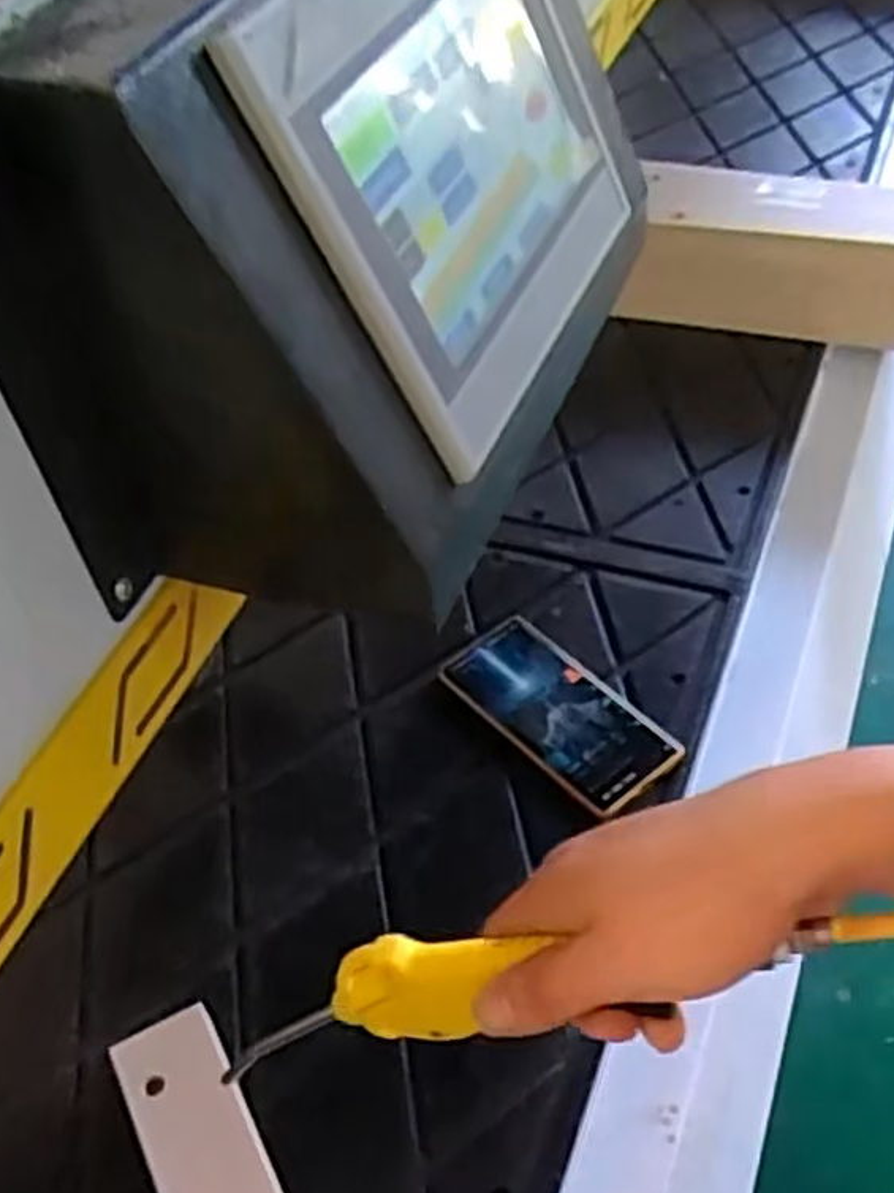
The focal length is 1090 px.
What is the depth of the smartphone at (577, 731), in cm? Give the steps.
Edge pixels: (468, 645), (650, 791)
True size parallel to the image plane ≈ 15.4 cm
Size in pixels = sqrt((650 - 468)^2 + (791 - 645)^2) = 233 px
Distance = focal length * true size / size in pixels = 1090 * 15.4 / 233 = 72.0 cm
